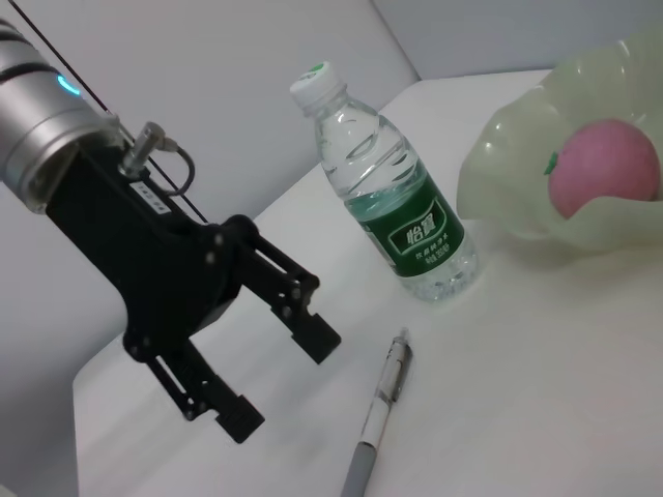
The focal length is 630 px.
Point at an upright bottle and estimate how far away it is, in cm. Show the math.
Location: (398, 207)
Edge pixels: (308, 71), (456, 293)
Size in the image = sqrt((456 - 308)**2 + (293 - 71)**2) = 267 px
Real size ~ 17.9 cm
Distance = focal length * real size / size in the image = 630 * 17.9 / 267 = 42.2 cm
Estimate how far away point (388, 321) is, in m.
0.464
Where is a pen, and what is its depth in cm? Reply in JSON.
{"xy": [379, 414], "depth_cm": 38.3}
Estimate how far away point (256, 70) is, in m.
0.797
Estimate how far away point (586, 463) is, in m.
0.286
